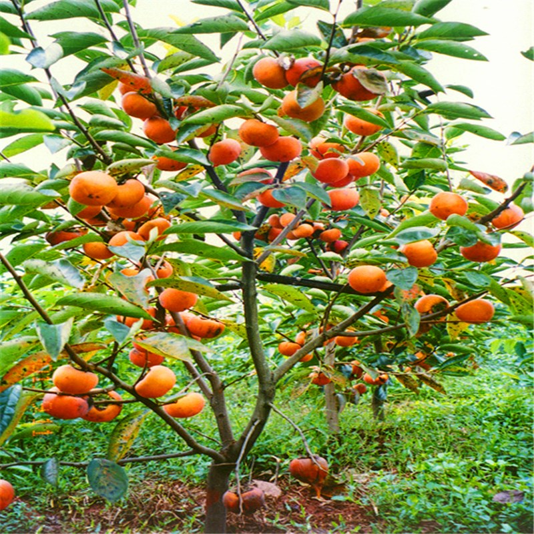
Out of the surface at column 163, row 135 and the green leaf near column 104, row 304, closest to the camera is the green leaf near column 104, row 304.
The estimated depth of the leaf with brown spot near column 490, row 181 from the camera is 1.56 m.
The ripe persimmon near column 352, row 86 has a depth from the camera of 1.39 m.
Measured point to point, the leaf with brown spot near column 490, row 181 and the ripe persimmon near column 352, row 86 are 0.36 m apart.
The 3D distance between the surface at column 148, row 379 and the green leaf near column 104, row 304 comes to 0.26 m.
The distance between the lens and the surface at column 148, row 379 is 1.48 m.
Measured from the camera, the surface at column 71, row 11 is 1.45 m away.
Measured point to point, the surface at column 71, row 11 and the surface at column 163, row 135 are 0.27 m apart.
